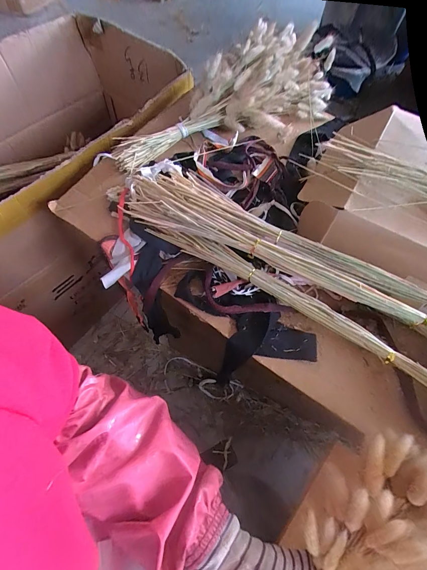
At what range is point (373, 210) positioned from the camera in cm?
35.7

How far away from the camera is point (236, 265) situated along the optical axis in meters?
0.37

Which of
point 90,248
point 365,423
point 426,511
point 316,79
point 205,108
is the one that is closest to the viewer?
point 426,511

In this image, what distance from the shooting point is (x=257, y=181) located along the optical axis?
46.7 centimetres

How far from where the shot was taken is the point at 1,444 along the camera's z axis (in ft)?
0.49

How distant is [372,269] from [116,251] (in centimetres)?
33.6

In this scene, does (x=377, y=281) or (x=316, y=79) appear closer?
(x=377, y=281)

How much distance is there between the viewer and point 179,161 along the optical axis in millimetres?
469

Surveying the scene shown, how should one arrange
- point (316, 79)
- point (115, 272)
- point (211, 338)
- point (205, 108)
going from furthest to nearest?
point (211, 338) → point (316, 79) → point (205, 108) → point (115, 272)

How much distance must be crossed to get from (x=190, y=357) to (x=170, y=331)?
309mm

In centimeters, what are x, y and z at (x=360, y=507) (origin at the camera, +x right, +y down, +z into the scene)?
(12.4, 18.6, 24.2)

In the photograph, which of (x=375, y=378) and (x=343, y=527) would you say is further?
(x=375, y=378)

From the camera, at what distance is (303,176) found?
1.460ft

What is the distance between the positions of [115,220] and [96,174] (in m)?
0.11

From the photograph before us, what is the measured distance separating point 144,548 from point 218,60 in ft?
2.05

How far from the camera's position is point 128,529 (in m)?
0.24

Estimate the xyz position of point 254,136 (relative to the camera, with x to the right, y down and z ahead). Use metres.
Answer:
(0.073, -0.263, 0.513)

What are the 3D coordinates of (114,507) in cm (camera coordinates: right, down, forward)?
(-8.5, 19.1, 24.8)

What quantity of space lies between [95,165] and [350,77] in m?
1.05

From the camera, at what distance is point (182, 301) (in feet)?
1.29

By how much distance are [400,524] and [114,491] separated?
235mm

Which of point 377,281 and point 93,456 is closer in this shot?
point 93,456

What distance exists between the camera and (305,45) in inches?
18.86
